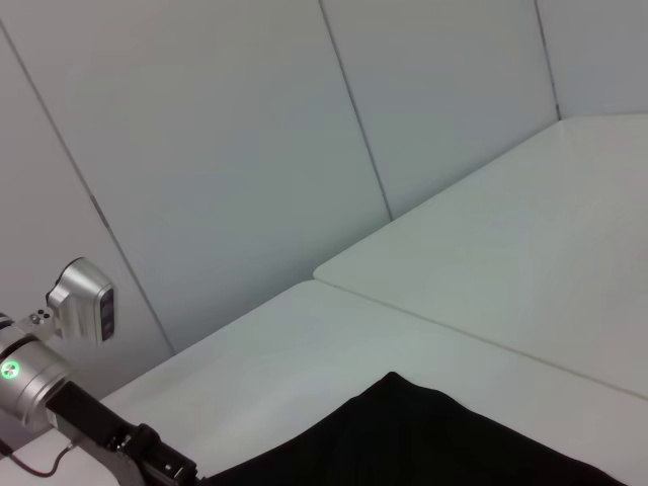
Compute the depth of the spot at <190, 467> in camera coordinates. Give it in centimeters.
The camera is 46.4 centimeters from the spot at <190, 467>.

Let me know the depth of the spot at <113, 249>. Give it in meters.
That's 0.796 meters.

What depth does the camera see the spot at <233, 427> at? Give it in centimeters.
It's about 60.4 centimeters away.

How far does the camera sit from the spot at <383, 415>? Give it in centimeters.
Close to 52.9 centimeters.

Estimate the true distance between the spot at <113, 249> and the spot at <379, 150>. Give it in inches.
Roughly 16.1 inches.

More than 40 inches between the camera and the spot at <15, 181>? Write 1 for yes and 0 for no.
0

